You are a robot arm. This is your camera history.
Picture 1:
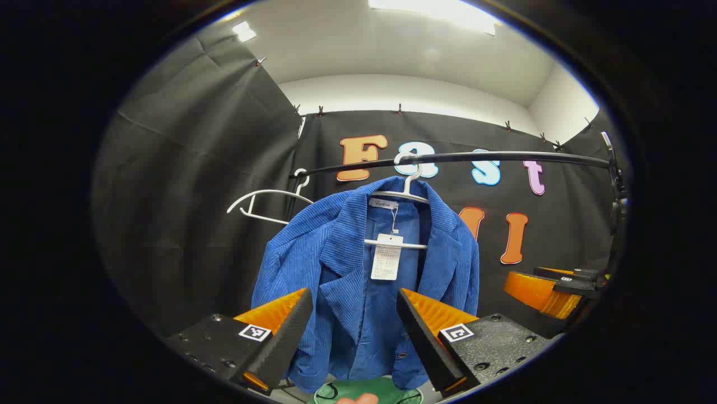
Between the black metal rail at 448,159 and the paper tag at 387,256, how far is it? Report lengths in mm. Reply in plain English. I get 220 mm.
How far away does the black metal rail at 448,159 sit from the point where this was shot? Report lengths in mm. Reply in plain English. Somewhere near 275 mm.
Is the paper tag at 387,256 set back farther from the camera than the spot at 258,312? yes
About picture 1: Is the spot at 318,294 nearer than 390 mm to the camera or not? yes
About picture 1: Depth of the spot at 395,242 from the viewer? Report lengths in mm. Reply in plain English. The spot at 395,242 sits about 293 mm away.
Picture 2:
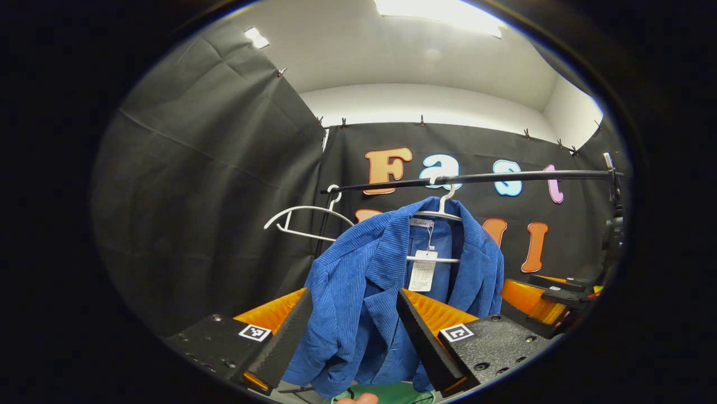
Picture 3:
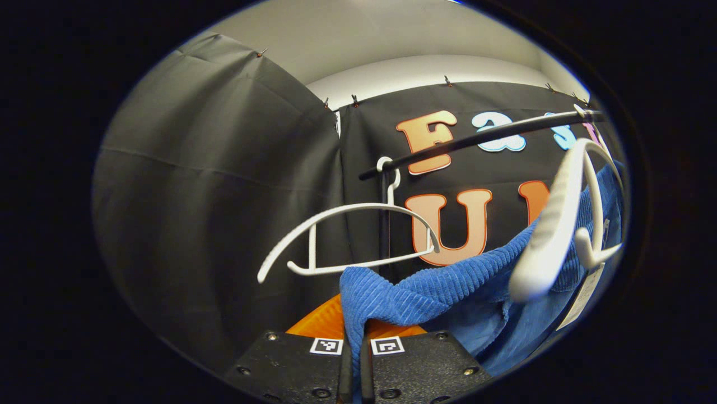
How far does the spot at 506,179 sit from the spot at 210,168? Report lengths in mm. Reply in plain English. I'd say 878 mm.
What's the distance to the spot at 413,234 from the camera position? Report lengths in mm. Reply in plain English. The depth is 630 mm.
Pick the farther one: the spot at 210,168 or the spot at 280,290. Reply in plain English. The spot at 280,290 is further away.
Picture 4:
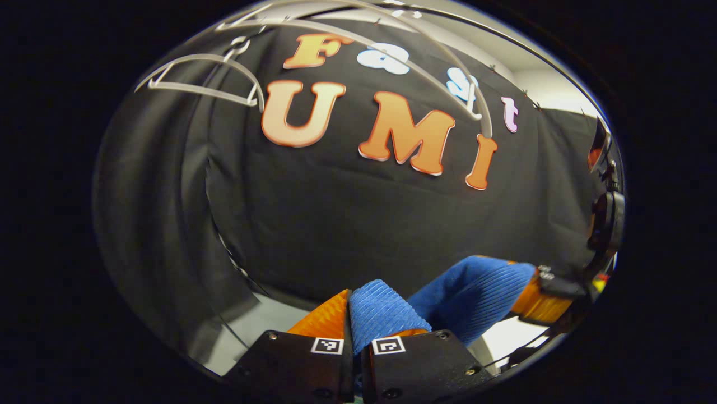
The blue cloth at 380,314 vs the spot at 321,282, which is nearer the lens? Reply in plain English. The blue cloth at 380,314 sits closer.
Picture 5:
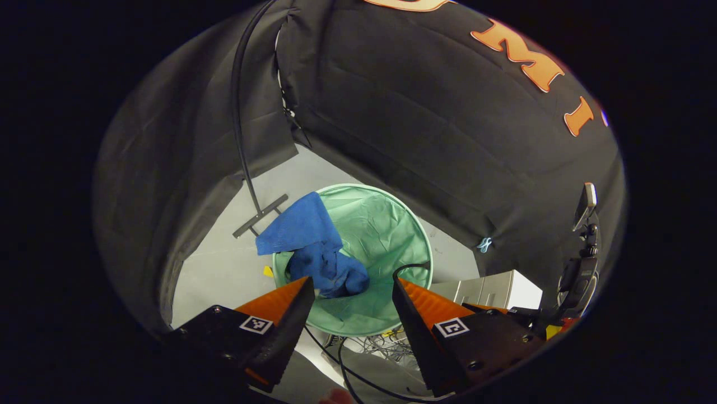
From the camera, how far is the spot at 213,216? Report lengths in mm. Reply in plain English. It's roughly 609 mm from the lens.
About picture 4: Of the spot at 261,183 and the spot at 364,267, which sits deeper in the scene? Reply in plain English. The spot at 364,267 is more distant.
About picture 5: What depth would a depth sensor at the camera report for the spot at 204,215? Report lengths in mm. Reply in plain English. The camera is 577 mm from the spot at 204,215.
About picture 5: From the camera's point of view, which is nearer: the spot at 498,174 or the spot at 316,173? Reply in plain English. Closer: the spot at 498,174
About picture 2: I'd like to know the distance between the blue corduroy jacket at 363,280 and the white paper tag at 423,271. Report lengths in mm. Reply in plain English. I'd say 122 mm.
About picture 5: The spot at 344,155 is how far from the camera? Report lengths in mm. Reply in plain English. 878 mm, roughly.
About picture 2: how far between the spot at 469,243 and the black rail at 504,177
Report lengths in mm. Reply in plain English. Looks like 152 mm.
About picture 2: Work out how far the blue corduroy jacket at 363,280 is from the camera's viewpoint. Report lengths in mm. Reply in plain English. That's 248 mm.
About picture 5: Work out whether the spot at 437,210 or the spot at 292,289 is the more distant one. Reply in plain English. The farther one is the spot at 437,210.
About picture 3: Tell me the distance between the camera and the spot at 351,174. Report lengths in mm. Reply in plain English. Somewhere near 802 mm.
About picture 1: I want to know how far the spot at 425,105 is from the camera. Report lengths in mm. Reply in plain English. The camera is 1480 mm from the spot at 425,105.
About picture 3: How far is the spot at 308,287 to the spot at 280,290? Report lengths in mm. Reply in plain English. Roughly 110 mm in a straight line.
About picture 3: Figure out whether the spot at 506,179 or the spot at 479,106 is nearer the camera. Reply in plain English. Going with the spot at 506,179.
